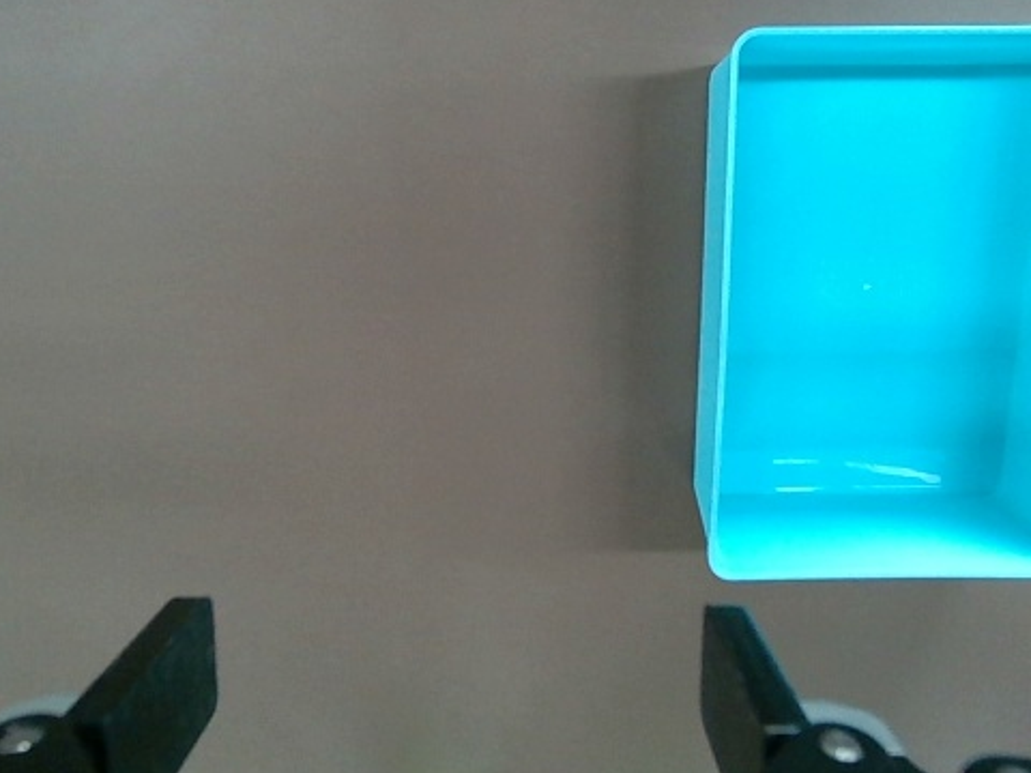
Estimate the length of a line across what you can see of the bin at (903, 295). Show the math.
Physical span ≈ 32.3 cm
Edges: (930, 578), (948, 27)
Span in pixels = √((948 - 930)² + (578 - 27)²) = 551 px
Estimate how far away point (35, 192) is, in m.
0.559
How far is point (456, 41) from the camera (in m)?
0.534
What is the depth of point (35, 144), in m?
0.552
